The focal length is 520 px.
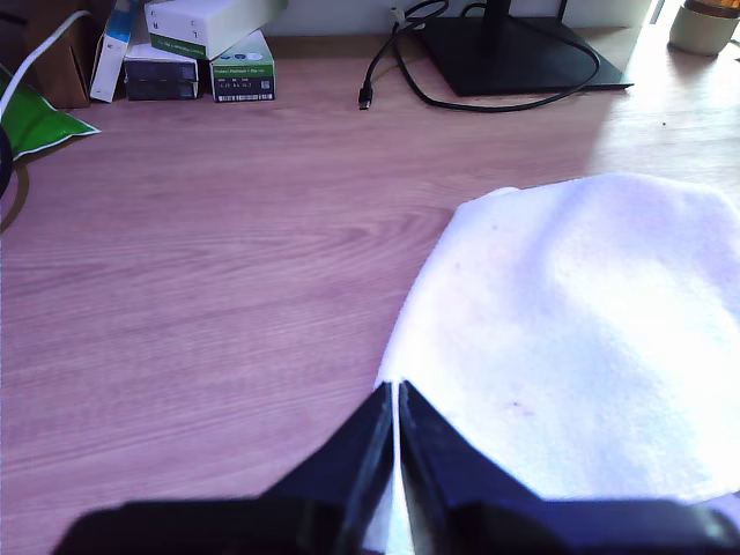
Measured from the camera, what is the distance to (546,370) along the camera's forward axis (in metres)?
0.25

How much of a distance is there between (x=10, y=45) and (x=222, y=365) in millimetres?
365

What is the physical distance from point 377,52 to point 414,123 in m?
0.15

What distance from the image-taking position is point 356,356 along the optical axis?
254 mm

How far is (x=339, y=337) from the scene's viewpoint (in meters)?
0.26

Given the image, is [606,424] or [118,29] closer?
[606,424]

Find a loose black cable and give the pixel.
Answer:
(404, 71)

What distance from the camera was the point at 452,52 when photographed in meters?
0.52

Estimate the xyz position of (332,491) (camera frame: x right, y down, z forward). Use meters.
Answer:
(-0.007, 0.032, 0.081)

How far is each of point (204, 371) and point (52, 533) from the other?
0.267 ft

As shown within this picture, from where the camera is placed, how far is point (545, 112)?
0.46 metres

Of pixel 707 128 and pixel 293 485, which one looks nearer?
pixel 293 485

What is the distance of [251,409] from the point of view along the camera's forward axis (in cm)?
22.8

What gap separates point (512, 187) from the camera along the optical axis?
1.122 feet

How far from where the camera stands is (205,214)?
0.32m

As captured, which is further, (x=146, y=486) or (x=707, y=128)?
(x=707, y=128)

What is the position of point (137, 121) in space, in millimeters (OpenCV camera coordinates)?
(-180, -121, 394)

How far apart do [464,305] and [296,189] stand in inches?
5.85
